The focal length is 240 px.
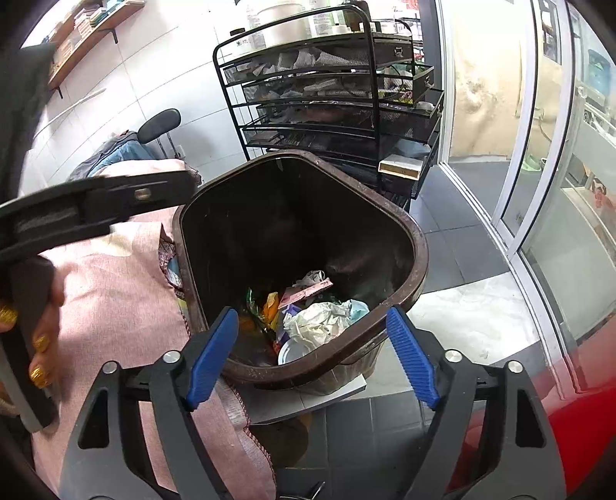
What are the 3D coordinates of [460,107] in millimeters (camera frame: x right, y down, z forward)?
(893, -850, 1035)

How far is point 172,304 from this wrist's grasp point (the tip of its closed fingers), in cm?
13.3

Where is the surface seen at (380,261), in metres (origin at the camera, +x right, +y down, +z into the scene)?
(0.080, 0.016, 0.271)

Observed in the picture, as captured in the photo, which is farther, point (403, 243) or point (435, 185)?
point (435, 185)

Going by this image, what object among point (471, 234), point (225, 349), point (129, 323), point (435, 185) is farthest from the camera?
point (435, 185)

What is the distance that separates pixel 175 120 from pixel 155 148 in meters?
0.256

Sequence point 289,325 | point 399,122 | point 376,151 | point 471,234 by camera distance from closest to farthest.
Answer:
1. point 289,325
2. point 399,122
3. point 376,151
4. point 471,234

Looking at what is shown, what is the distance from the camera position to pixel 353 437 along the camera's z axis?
54.1 centimetres

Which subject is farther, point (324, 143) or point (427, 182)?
point (427, 182)

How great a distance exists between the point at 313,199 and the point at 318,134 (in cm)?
32.4

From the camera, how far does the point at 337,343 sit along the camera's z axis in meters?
0.140

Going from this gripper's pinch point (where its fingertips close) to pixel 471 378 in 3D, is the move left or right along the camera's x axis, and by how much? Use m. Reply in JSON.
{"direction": "right", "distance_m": 0.051}

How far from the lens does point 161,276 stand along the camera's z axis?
177 mm

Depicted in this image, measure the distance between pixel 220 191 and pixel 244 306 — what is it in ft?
0.726

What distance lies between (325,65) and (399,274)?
44.1 centimetres

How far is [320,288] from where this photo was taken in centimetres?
41.4

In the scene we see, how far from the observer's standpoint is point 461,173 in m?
1.233

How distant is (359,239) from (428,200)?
1045mm

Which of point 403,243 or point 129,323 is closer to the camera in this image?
point 129,323

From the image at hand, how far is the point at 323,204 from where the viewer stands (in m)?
0.328

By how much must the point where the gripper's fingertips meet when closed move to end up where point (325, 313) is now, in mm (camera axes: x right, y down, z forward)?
(19, 65, 228)

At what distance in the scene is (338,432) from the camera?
558 millimetres

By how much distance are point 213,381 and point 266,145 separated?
72.0 cm

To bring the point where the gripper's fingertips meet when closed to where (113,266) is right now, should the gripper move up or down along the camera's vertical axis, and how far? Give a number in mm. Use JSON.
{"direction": "up", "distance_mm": 20}

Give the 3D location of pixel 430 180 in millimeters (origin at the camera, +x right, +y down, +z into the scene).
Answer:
(703, -404, 1246)

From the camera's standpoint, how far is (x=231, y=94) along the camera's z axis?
101.0 cm

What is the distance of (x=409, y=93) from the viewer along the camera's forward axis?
40.4cm
